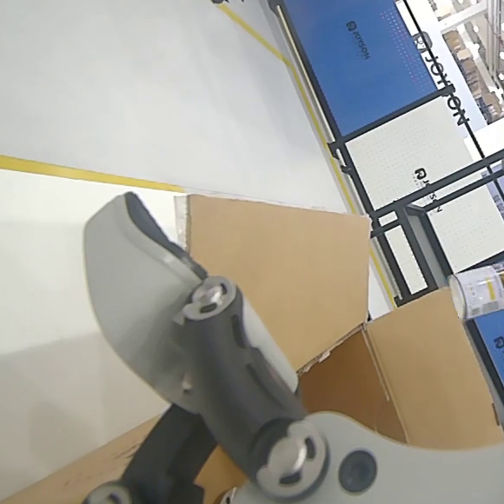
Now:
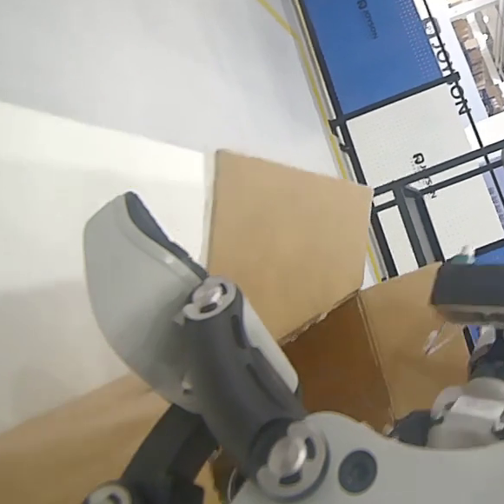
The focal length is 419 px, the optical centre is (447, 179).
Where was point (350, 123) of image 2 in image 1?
[350, 145]
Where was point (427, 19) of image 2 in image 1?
[417, 34]
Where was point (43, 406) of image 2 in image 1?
[40, 481]
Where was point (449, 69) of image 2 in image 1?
[444, 82]
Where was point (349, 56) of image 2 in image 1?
[343, 78]
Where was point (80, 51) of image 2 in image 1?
[72, 99]
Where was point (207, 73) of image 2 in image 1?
[202, 108]
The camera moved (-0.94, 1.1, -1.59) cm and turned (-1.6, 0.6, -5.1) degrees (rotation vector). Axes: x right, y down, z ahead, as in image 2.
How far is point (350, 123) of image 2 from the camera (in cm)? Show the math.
Same point in image 1: (350, 145)
Lens distortion: small
Without the rotation = (350, 145) rotated by (1.6, -0.6, 5.1) degrees = (349, 124)
Shift in x = 349 - 350 = -1 px, too small to triangulate
Depth by eye ≈ 349.0 cm
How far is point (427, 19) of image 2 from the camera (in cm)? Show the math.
Same point in image 1: (417, 34)
Lens distortion: small
Without the rotation = (417, 34) rotated by (1.6, -0.6, 5.1) degrees = (426, 18)
Shift in x = 426 - 427 = -1 px, too small to triangulate
Depth by eye ≈ 363.0 cm
